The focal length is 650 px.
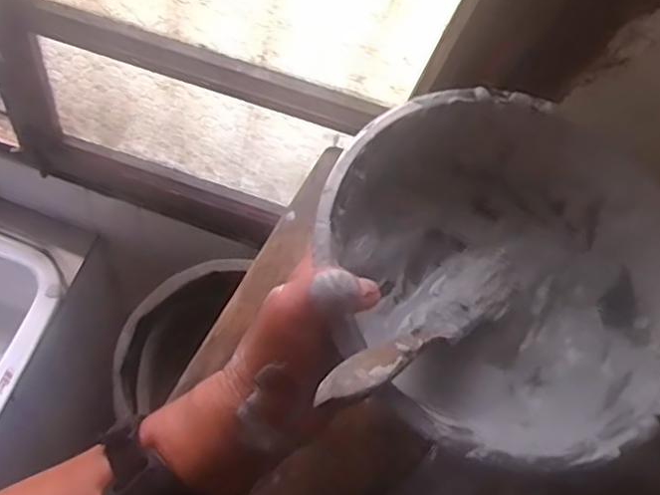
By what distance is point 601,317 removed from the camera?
419 mm

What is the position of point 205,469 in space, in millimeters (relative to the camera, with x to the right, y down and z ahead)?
(-64, 114, 325)

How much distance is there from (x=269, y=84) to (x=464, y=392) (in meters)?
0.31

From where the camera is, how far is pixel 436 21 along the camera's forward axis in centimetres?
48.5

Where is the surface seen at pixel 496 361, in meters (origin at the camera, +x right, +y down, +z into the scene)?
(0.092, 0.065, 0.396)

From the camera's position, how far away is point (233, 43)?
53.7 centimetres

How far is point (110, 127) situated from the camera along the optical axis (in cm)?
69.0

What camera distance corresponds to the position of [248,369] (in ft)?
1.08

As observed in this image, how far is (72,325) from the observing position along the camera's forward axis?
2.838 ft

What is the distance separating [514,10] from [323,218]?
0.597ft

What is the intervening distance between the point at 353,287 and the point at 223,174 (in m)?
0.43

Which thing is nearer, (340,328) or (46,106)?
(340,328)

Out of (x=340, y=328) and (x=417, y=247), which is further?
(x=417, y=247)

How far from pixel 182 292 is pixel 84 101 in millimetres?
234

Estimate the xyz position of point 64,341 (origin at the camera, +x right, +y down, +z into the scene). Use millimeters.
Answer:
(-370, 132, 855)

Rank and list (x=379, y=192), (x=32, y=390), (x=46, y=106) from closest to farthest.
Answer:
(x=379, y=192)
(x=46, y=106)
(x=32, y=390)

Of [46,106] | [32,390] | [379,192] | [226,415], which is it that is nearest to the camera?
[226,415]

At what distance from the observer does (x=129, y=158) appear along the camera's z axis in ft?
2.40

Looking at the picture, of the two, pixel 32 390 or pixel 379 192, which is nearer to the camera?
pixel 379 192

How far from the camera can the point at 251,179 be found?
2.332 feet

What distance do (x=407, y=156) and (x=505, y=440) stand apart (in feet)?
0.54

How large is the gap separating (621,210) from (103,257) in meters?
0.69

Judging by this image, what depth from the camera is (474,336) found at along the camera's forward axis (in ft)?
1.28
